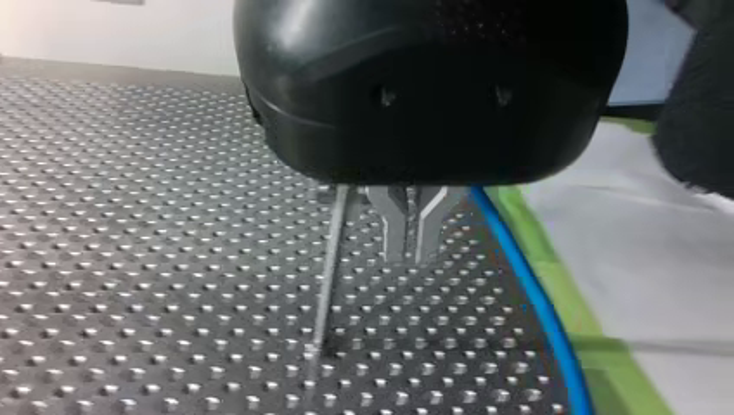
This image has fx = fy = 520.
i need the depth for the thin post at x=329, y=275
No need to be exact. Close to 0.28 m.
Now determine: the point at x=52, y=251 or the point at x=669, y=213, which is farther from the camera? Farther: the point at x=669, y=213
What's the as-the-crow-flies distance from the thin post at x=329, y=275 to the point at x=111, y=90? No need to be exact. My estimate is 0.43 m.
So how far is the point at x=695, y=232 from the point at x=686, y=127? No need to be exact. My estimate is 0.20 m.
